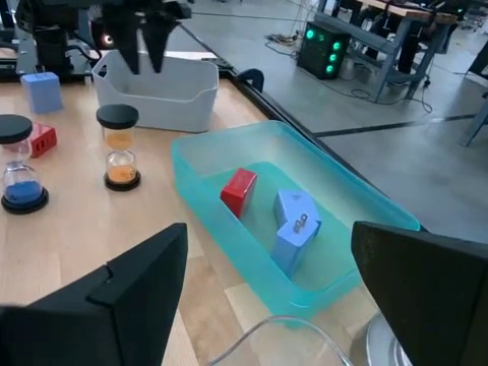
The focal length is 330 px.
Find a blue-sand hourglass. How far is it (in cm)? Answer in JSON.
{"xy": [3, 130], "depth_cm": 31.3}
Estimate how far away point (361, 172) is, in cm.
216.1
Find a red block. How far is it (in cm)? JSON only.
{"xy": [238, 189], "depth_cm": 38.4}
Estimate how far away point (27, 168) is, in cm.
36.1
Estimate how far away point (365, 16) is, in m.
3.284
